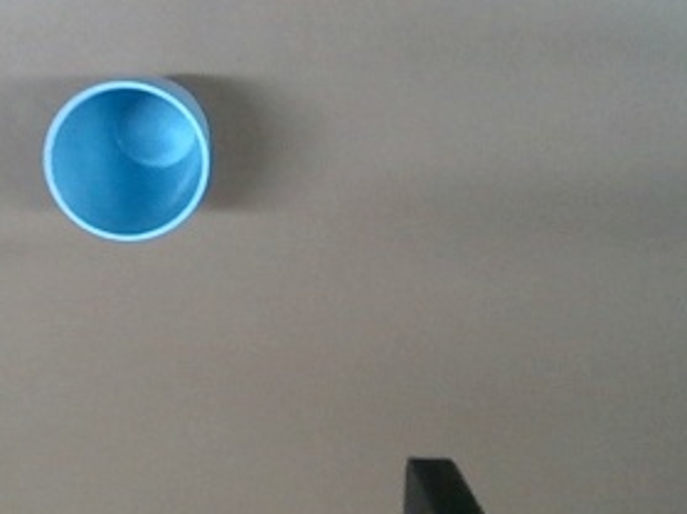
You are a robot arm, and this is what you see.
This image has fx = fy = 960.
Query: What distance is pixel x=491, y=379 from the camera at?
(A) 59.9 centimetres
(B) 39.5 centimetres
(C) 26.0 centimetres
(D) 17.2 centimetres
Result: (A) 59.9 centimetres
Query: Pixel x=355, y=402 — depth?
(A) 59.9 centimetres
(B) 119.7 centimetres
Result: (A) 59.9 centimetres
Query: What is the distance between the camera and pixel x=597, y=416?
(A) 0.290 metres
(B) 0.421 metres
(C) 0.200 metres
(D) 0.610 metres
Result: (D) 0.610 metres
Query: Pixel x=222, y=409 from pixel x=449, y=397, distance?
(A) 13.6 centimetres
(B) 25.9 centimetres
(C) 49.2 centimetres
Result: (A) 13.6 centimetres
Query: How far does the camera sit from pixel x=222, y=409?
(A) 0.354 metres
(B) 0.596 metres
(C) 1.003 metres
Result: (B) 0.596 metres
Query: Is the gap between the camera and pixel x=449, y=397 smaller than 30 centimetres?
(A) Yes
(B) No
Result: (B) No
